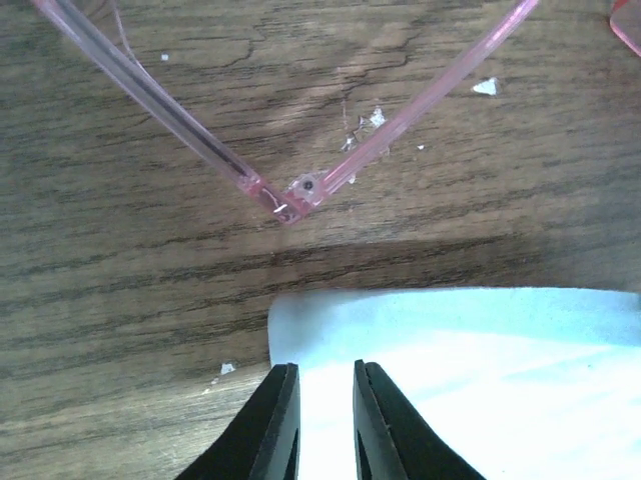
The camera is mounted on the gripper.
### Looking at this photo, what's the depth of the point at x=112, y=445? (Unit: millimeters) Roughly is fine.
Approximately 113 mm

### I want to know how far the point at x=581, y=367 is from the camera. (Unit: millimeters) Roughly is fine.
Approximately 142 mm

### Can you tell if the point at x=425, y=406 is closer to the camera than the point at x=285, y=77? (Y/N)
N

